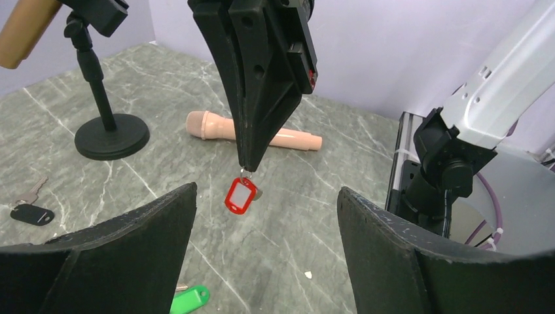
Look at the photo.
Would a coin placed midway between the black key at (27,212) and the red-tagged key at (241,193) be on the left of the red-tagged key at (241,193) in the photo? yes
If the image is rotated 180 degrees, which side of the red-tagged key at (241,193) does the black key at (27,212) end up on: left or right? right
